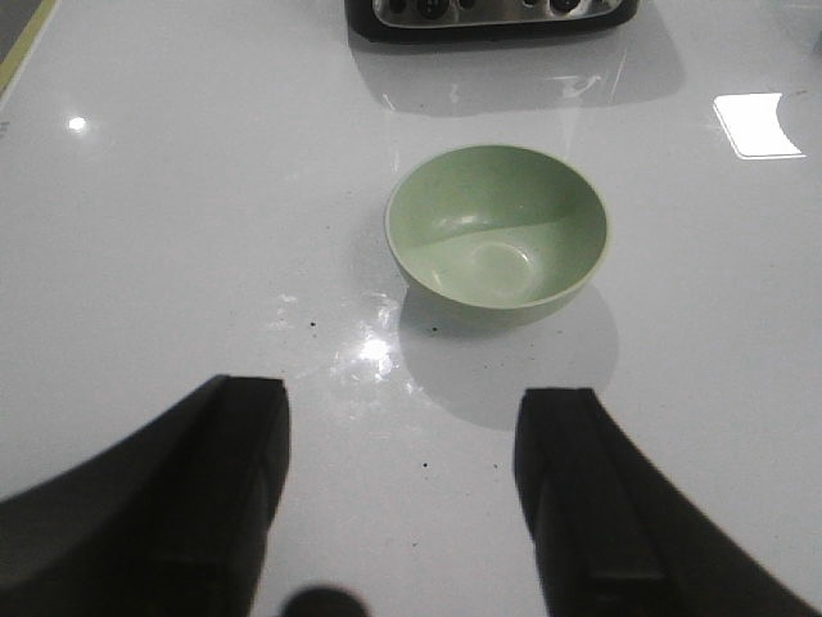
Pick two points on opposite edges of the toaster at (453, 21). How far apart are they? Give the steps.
True size ≈ 24.8 cm
Endpoints: (348, 21), (624, 21)
Size in the image = 624 − 348 = 276 px
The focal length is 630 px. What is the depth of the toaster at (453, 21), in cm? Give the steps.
Depth = focal length × true size ÷ size in the image = 630 × 24.8 ÷ 276 = 56.6 cm
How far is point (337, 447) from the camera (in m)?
0.35
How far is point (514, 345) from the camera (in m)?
0.39
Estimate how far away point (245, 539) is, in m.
0.09
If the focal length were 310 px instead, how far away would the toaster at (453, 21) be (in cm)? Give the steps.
Depth = focal length × true size ÷ size in the image = 310 × 24.8 ÷ 276 = 27.9 cm
